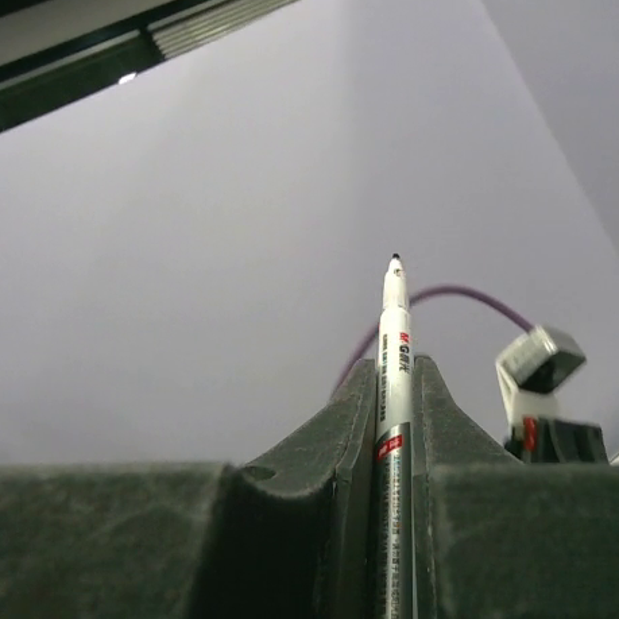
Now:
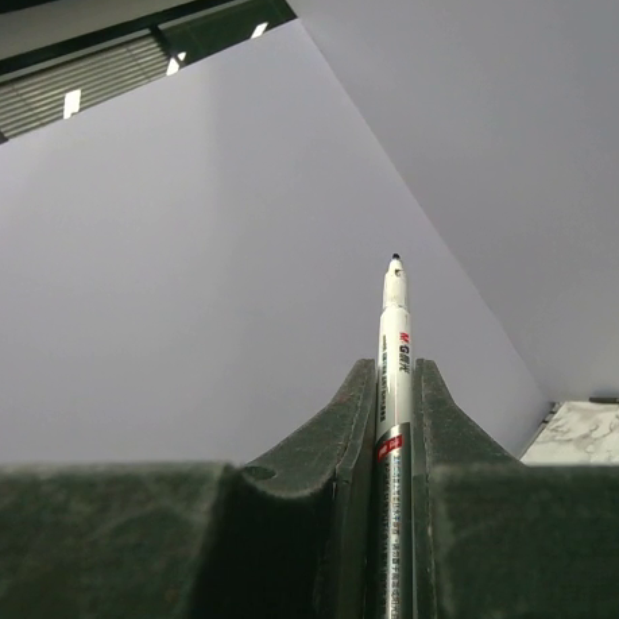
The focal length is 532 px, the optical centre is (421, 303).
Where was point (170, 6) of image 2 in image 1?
out of view
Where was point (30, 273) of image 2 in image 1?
[172, 193]
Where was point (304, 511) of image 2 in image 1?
on the gripper
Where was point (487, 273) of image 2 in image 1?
out of view
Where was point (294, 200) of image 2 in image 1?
[424, 135]
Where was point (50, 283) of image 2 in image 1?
[188, 205]
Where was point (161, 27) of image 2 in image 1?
out of view
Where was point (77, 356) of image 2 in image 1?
[208, 276]
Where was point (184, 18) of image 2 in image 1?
out of view
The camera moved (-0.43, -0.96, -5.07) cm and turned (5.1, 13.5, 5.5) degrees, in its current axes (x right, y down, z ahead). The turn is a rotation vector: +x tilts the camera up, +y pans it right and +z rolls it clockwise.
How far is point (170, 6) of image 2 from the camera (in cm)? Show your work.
Match in image 1: out of view, so can't triangulate
Depth ~ 250.6 cm
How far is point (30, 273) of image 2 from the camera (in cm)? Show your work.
Match in image 1: (172, 193)
Lens distortion: too large to triangulate
Depth ~ 70.1 cm
